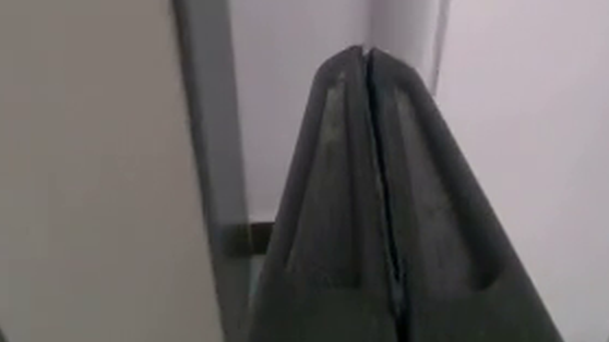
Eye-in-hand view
Q: Depth estimate for point x=92, y=133, please. No need to be exact.
A: About 51 cm.
Q: What is the distance between the camera and point x=66, y=70? No need to be exact.
A: About 47 cm.
Q: I need the actual distance from point x=258, y=136 to point x=566, y=123, not the on-screen one. No need to be exact.
A: About 41 cm.
Q: Estimate how far from the lens point x=258, y=136 is. No need to be exact.
A: About 85 cm.
Q: Between point x=566, y=123 and point x=503, y=18, what's closest to the camera?
A: Point x=503, y=18.
